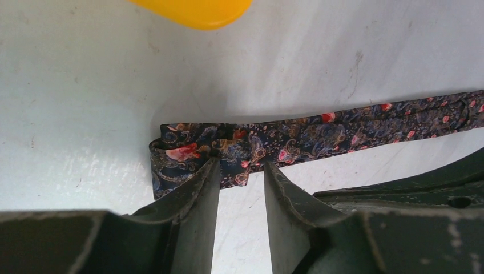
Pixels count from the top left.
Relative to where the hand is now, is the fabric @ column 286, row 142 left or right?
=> Right, no doubt.
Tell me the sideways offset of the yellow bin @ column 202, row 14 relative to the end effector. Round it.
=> Estimate: 1 centimetre to the left.
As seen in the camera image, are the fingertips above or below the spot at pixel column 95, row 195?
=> The fingertips appear above the spot at pixel column 95, row 195 in the camera image.
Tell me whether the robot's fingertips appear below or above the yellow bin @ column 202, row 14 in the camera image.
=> The robot's fingertips appear below the yellow bin @ column 202, row 14 in the camera image.
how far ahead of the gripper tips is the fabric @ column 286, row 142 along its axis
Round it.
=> It's 4 centimetres.
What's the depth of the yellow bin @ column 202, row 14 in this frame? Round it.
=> The depth is 7 centimetres.
